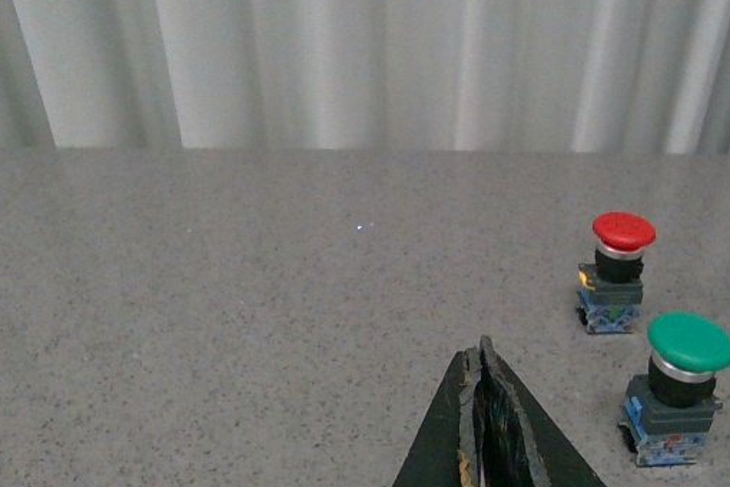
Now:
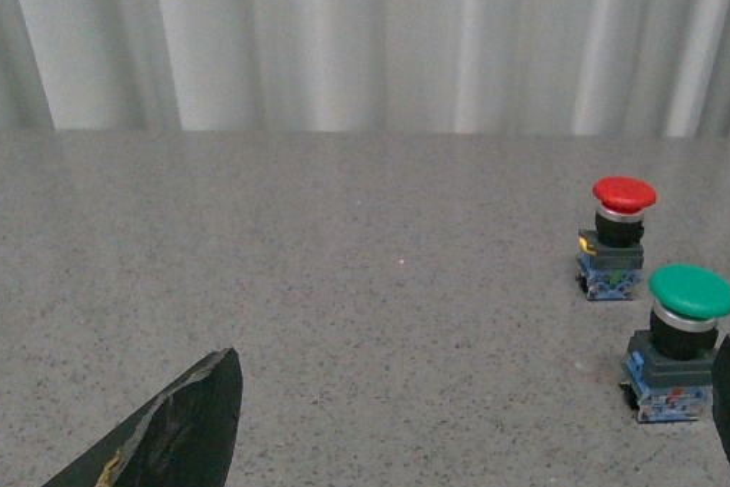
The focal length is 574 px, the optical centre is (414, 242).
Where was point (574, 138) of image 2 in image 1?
[575, 155]
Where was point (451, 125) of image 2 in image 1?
[452, 141]
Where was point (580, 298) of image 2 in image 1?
[579, 331]
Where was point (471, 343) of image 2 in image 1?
hidden
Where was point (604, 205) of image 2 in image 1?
[604, 243]
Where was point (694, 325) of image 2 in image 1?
[692, 376]
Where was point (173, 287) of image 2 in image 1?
[176, 320]
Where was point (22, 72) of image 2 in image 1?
[22, 89]
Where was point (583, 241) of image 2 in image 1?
[582, 275]
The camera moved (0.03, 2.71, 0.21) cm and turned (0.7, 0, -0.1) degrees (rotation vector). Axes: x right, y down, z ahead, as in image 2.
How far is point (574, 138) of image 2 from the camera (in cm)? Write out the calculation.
Match in image 1: (575, 155)
Lens distortion: small
Corrected for the turn = (575, 155) rotated by (-0.7, 0, 0.1) degrees = (575, 162)
Shift in y = 162 - 138 = 24 px
Pixels from centre = 162 - 242 = -80 px
Depth = (focal length * move down - pixels from centre * move ahead) / shift = (574 * 2.71 - (-80) * 0.21) / 24 = (1555.54 - (-16.8)) / 24 = 1572.34 / 24 = 65.5 cm
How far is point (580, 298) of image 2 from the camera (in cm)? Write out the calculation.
Match in image 1: (579, 331)
Lens distortion: small
Corrected for the turn = (579, 331) rotated by (-0.7, 0, 0.1) degrees = (579, 338)
Shift in y = 338 - 298 = 40 px
Pixels from centre = 338 - 242 = 96 px
Depth = (focal length * move down - pixels from centre * move ahead) / shift = (574 * 2.71 - 96 * 0.21) / 40 = (1555.54 - 20.16) / 40 = 1535.38 / 40 = 38.4 cm
